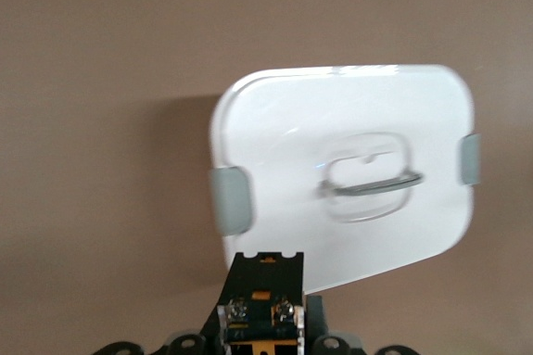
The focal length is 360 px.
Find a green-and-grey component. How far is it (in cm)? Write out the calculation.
Position in the image: (230, 185)
Edge pixels: (228, 168), (235, 233)
Apparent size = sqrt((235 - 228)^2 + (233 - 168)^2) = 65 px
True size ≈ 6.2 cm
Depth = focal length * true size / apparent size = 360 * 6.2 / 65 = 34.3 cm
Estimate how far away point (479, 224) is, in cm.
70.6
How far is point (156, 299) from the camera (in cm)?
47.7
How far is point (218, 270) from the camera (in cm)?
50.5
